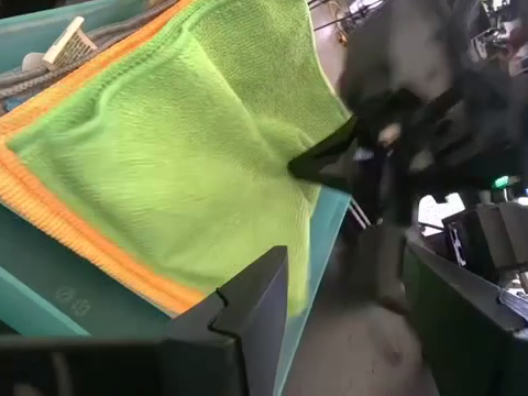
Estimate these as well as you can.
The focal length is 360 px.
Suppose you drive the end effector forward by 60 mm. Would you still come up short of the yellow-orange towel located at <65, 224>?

Nope.

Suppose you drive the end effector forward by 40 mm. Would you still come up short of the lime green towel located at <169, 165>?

Yep.

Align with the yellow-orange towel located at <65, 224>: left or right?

left

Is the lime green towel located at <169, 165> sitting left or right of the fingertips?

left

